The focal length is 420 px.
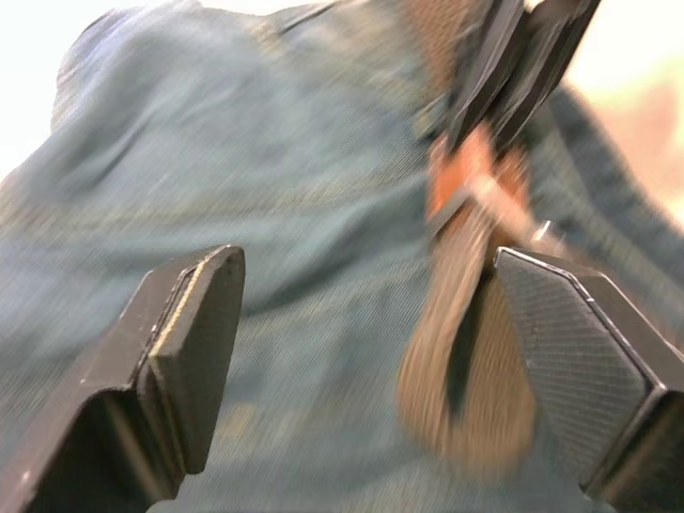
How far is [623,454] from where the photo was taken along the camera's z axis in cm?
6.4

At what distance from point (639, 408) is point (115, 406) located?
0.244ft

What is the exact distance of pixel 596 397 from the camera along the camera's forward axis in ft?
0.225

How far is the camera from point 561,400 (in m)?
0.079

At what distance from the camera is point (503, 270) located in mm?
105

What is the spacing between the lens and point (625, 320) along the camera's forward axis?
6.6 cm

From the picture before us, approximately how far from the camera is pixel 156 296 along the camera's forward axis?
2.77 inches

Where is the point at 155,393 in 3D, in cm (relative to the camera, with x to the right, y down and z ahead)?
(-2.7, 2.0, 6.1)

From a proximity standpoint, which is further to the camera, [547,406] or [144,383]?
[547,406]

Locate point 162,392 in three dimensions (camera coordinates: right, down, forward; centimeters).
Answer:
(-2.6, 2.0, 6.2)

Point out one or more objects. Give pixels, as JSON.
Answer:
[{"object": "strap", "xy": [464, 352]}]

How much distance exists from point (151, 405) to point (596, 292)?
74mm

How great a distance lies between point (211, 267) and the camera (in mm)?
80

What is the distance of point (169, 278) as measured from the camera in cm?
7.5

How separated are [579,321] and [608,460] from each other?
2.2cm
